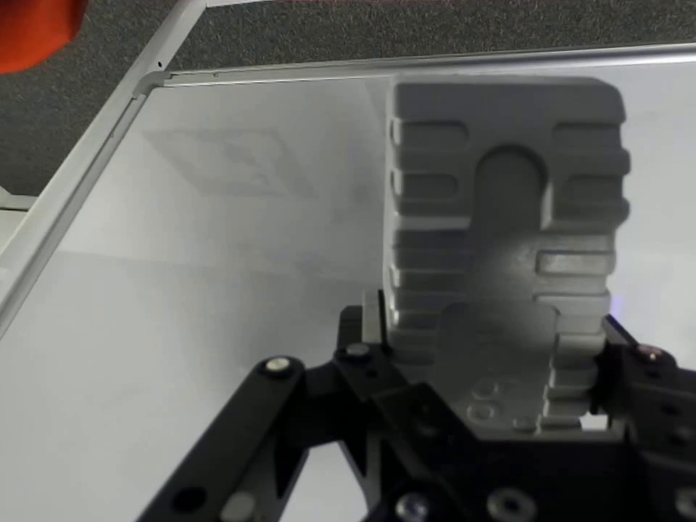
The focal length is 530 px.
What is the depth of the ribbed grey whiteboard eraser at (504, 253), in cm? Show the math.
Real span ≈ 5.5 cm
Edge pixels: (384, 250), (614, 257)
Apparent span = √((614 - 384)² + (257 - 250)²) = 230 px
Distance from the camera = focal length × real span / apparent span = 530 × 5.5 / 230 = 12.7 cm
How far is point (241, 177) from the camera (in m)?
0.549
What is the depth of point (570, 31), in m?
1.342
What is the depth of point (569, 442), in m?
0.100
